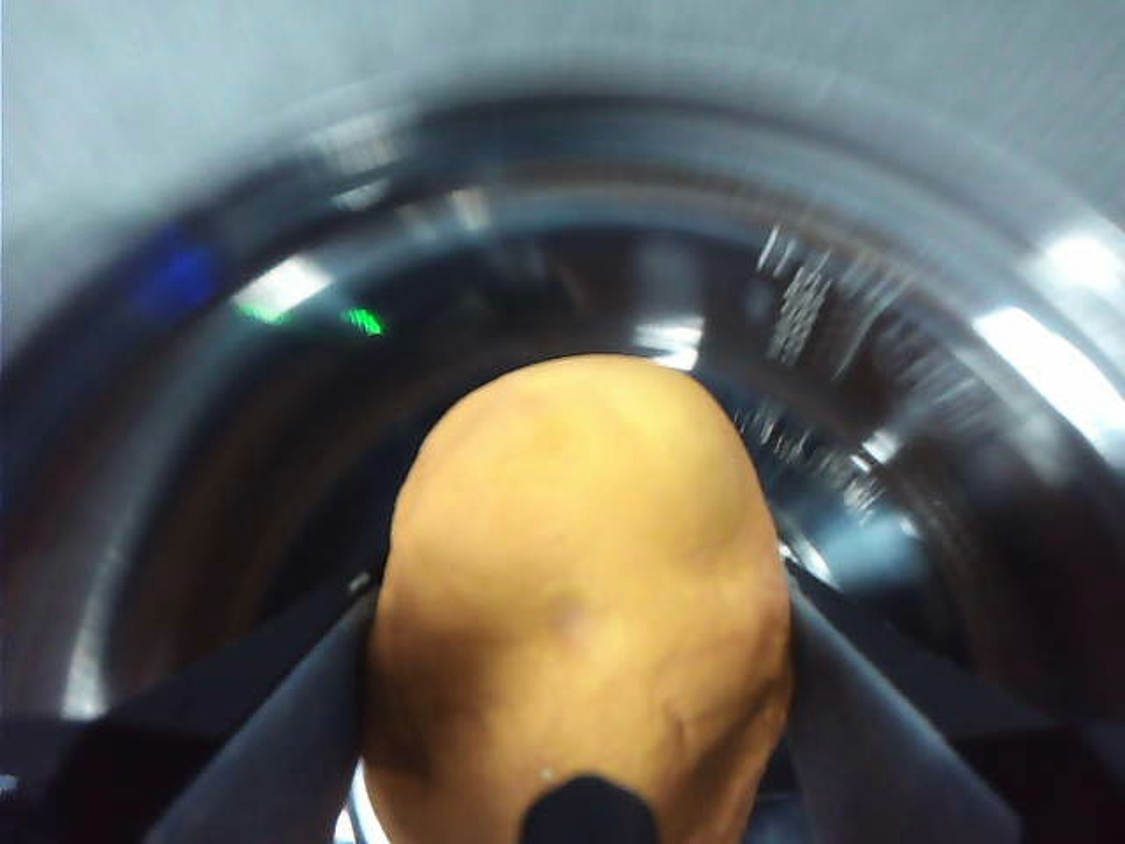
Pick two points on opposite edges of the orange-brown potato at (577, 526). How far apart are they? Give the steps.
True span ≈ 5.3 cm
Edge pixels: (577, 357), (577, 774)
Apparent span = 774 − 357 = 417 px
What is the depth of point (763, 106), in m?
0.167
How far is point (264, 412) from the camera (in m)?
0.190
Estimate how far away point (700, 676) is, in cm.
8.9
